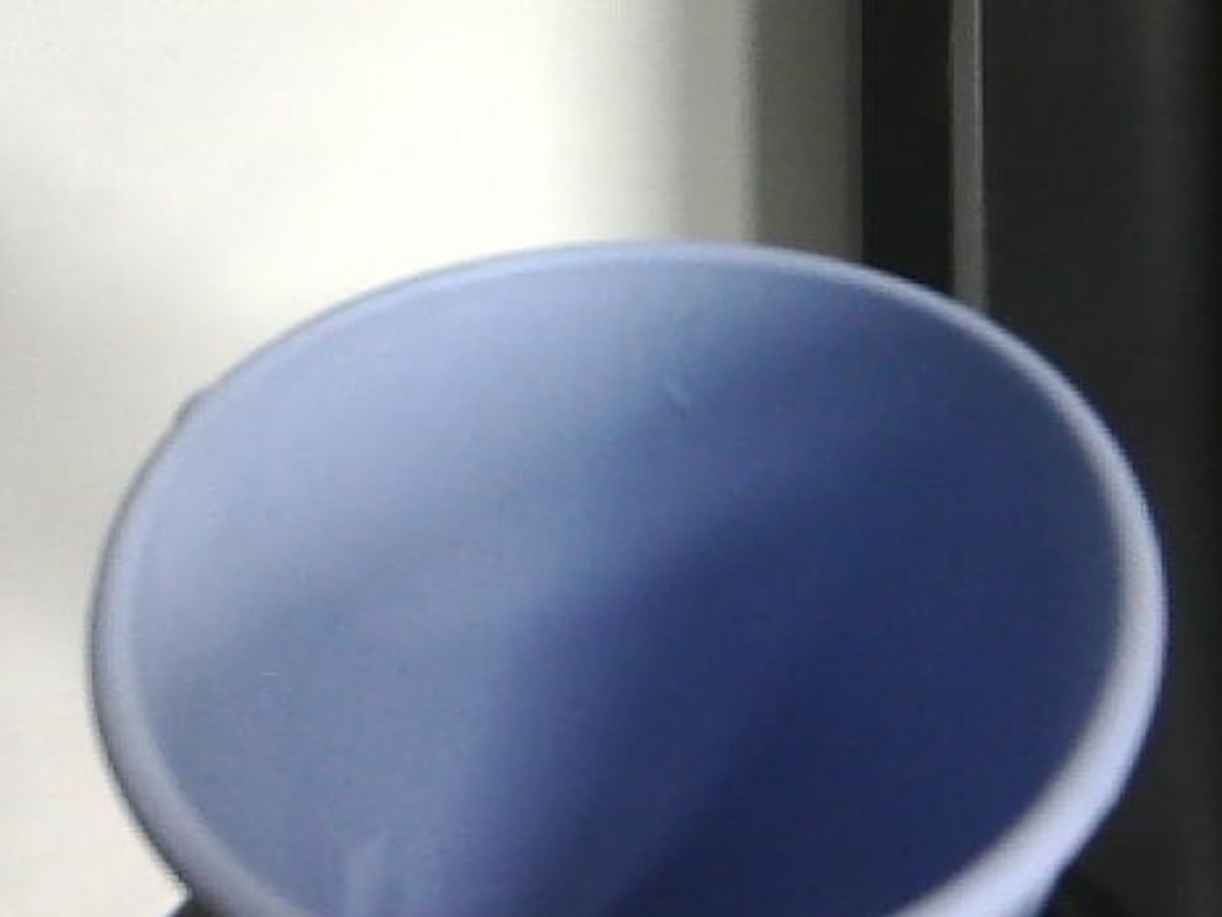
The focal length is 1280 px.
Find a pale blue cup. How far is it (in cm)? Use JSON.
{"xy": [624, 645], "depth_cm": 16.4}
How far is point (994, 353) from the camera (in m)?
0.118
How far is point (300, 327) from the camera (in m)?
0.128
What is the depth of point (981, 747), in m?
0.127
